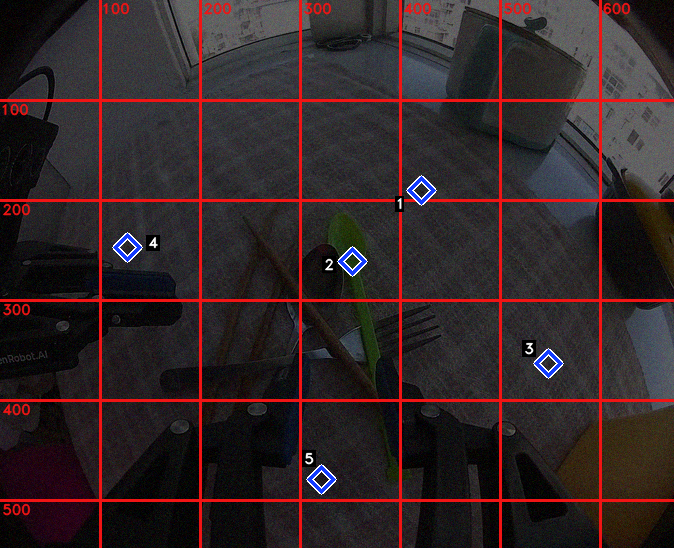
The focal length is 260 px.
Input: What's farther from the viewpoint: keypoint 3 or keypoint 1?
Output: That would be keypoint 1.
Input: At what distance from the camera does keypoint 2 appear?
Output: Roughly 6.5 in from the viewpoint.
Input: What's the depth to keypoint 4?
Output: The camera is 7.3 in from keypoint 4.
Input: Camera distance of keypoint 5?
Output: 4.9 in or so.
